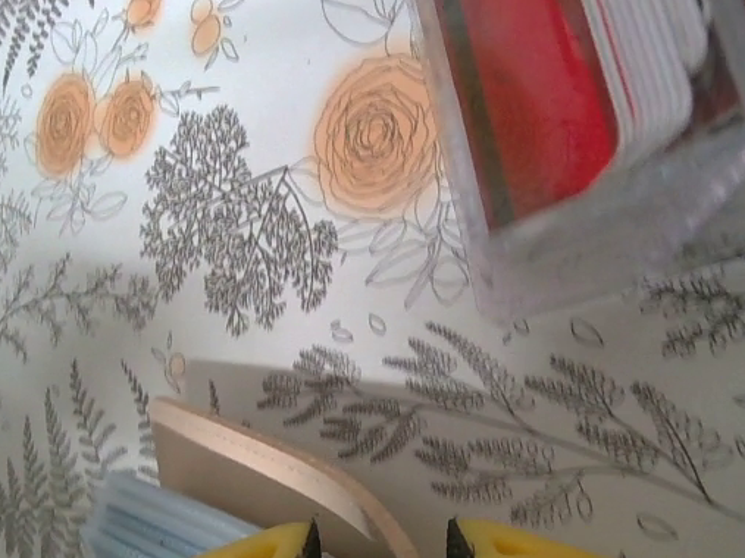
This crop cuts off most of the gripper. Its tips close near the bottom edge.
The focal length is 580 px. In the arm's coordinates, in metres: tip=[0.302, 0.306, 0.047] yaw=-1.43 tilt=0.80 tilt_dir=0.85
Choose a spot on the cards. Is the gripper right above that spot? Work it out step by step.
Cards: pixel (535, 94)
Spot straight below the gripper: (470, 513)
Gap right in the image ≈ 0.034 m
Gap up in the image ≈ 0.060 m
Image right, in the arm's axes = (cos(yaw), sin(yaw)) = (cos(-1.43), sin(-1.43)) = (0.140, -0.990)
Image up, in the arm's axes = (-sin(yaw), cos(yaw)) = (0.990, 0.140)
Move = gap right · image right + gap up · image up = 0.034 · (0.140, -0.990) + 0.060 · (0.990, 0.140) = (0.064, -0.025) m
Goal = tip + move = (0.302, 0.306) + (0.064, -0.025) = (0.366, 0.281) m
Distance to move = √(0.064² + (-0.025)²) = 0.069 m
Lined up (within 0.02 m)? 0.069 ≥ 0.02, so no
